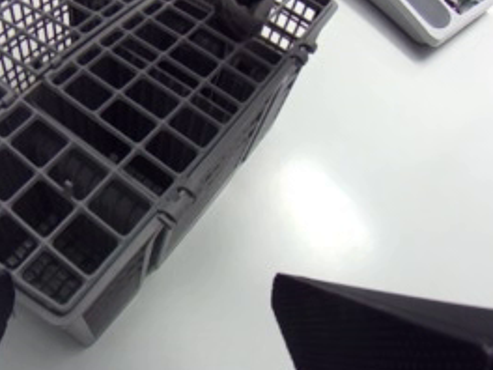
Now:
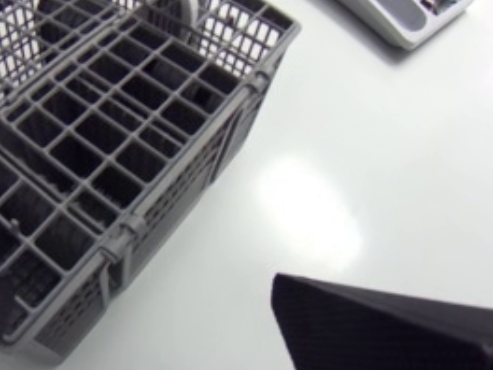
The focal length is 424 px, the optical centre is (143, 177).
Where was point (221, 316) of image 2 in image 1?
[242, 304]
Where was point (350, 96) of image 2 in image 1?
[374, 89]
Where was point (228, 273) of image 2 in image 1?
[251, 260]
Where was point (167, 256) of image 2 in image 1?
[190, 241]
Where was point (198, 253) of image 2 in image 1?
[222, 238]
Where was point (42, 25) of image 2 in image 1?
out of view
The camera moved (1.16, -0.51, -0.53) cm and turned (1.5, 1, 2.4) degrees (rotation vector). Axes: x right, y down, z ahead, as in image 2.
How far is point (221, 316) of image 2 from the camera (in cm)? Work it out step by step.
In image 1: (242, 304)
Lens distortion: too large to triangulate
Estimated depth ≈ 25.2 cm
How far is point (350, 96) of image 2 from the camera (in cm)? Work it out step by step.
In image 1: (374, 89)
Lens distortion: too large to triangulate
Estimated depth ≈ 35.0 cm
